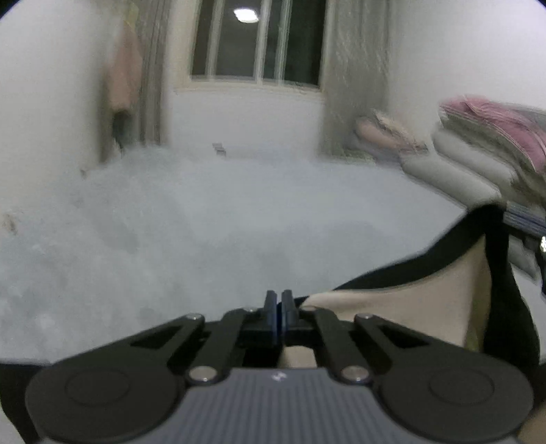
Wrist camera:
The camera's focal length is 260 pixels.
Depth estimate for the spot at pixel (149, 215), please. Round it. Answer: 0.44 m
i need the depth for the spot at pixel (296, 178)
Round it. Answer: 0.78 m
Depth estimate for the spot at pixel (425, 134), please. Round it. Answer: 1.87 m
